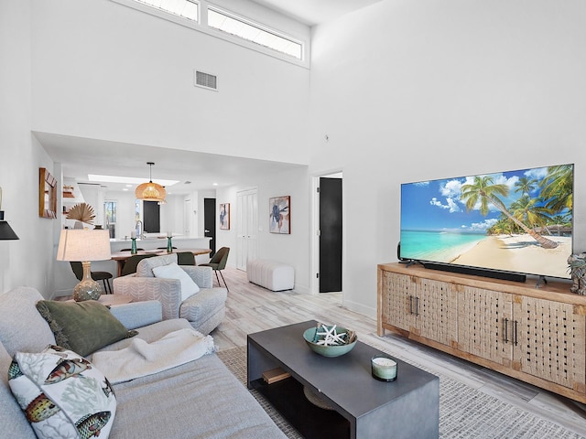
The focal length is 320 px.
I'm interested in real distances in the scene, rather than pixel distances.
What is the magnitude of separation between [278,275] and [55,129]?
12.3 feet

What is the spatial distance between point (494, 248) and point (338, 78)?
334 centimetres

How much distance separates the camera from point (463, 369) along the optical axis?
8.98ft

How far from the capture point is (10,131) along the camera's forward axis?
255 centimetres

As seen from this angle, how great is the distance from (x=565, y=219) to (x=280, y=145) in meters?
3.68

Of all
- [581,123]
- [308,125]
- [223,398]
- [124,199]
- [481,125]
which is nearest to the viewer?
[223,398]

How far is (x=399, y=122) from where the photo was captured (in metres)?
3.90

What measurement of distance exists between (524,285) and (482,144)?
4.58 feet

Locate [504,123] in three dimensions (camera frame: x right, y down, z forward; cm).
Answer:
(193, -87, 293)

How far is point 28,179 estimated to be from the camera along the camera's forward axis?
10.4 feet

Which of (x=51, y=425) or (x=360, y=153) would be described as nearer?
(x=51, y=425)

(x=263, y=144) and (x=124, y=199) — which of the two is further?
(x=124, y=199)

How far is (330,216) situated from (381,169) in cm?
164

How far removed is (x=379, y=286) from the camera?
3.49 metres

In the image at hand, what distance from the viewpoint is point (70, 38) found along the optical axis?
3.45m

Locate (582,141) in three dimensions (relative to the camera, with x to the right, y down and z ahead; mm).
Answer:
(2226, -601, 2475)

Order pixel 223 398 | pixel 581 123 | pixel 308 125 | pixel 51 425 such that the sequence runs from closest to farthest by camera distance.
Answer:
pixel 51 425, pixel 223 398, pixel 581 123, pixel 308 125

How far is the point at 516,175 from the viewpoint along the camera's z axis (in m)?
2.55

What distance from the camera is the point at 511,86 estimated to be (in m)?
2.89

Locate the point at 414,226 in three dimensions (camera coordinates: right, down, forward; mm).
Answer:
(1260, 71, 3346)

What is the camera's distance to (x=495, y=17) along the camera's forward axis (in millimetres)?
3006

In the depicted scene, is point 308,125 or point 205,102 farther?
point 308,125

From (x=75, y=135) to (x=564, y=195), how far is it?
4.54 m
